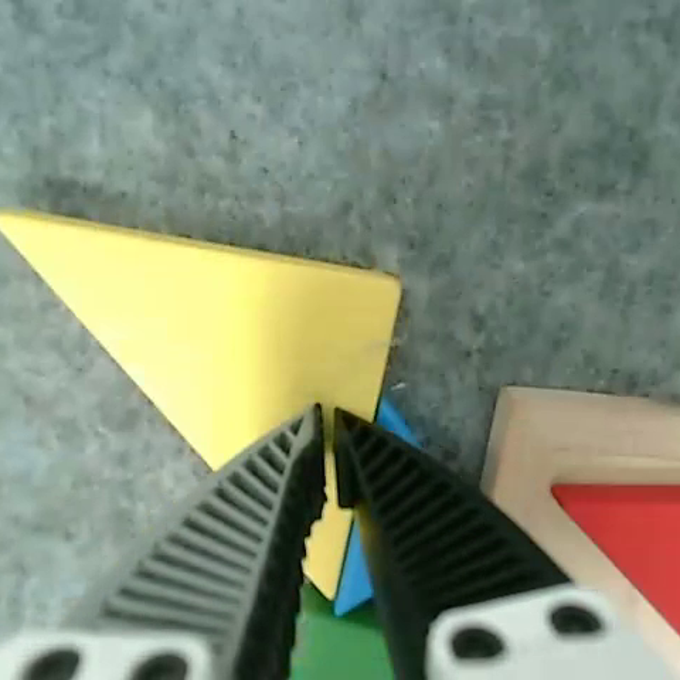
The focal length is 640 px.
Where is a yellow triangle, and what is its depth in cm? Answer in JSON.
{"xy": [234, 339], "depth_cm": 11.5}
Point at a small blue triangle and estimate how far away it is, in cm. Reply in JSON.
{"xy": [354, 588], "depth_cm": 13.2}
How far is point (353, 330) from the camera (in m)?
0.117
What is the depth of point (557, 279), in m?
0.115
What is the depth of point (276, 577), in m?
0.090
